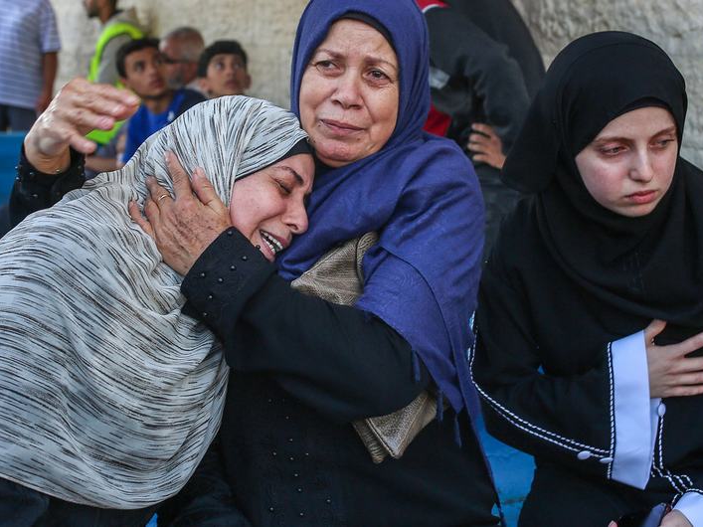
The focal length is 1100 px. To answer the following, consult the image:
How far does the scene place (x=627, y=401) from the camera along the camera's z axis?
2.36 meters

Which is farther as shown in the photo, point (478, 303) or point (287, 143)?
point (478, 303)

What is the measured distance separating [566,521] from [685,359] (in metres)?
0.47

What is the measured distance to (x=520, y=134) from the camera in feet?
8.40

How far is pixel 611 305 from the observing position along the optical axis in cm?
242

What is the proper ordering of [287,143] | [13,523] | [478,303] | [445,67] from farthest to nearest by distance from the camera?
[445,67]
[478,303]
[287,143]
[13,523]

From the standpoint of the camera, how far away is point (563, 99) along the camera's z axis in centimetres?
243

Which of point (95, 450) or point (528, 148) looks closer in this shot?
point (95, 450)

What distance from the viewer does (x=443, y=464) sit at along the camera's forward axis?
7.46 feet

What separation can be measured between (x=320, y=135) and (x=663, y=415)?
97 cm

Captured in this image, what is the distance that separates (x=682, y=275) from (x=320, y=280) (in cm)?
81

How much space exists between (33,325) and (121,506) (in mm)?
375

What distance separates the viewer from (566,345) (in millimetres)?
2489

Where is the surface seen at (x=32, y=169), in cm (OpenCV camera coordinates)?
(-63, -19, 223)

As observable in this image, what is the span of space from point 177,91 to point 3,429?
5.08 m

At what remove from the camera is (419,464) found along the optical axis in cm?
225

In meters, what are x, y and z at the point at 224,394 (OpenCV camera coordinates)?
(-0.25, 0.25, 2.16)

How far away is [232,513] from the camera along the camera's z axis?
7.28 feet

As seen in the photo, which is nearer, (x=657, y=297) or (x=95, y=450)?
(x=95, y=450)

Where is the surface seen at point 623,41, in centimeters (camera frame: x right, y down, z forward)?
(61, -50, 242)

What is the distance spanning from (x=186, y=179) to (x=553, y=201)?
89 centimetres

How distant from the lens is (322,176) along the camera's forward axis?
90.8 inches

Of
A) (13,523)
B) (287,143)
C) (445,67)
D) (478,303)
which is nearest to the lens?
(13,523)
